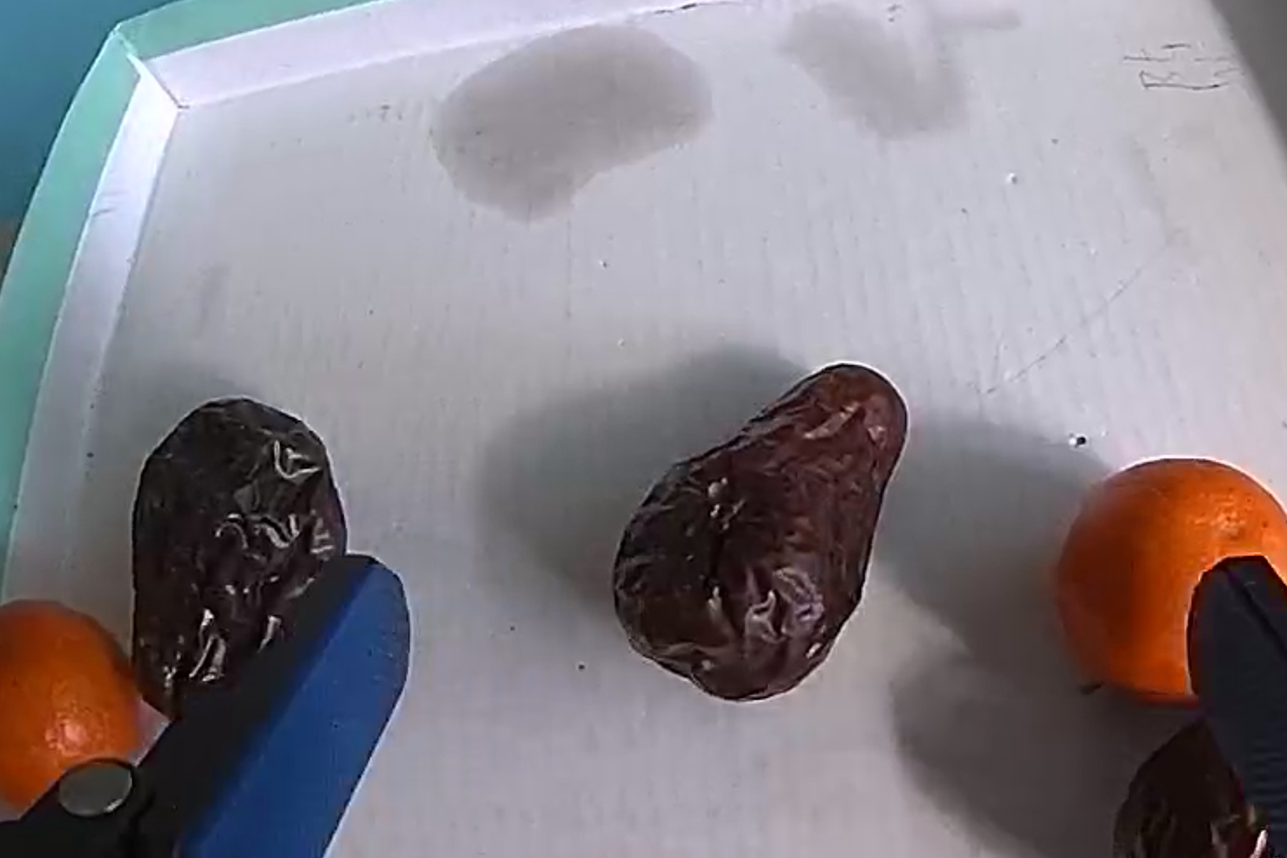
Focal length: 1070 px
distance between the white tray at x=1108, y=169 and the wrinkled date at x=742, y=560: 11.1 cm
the white tray at x=1108, y=169 vs the wrinkled date at x=742, y=560 closest: the wrinkled date
breadth of the wrinkled date at x=742, y=560: 3.0 cm
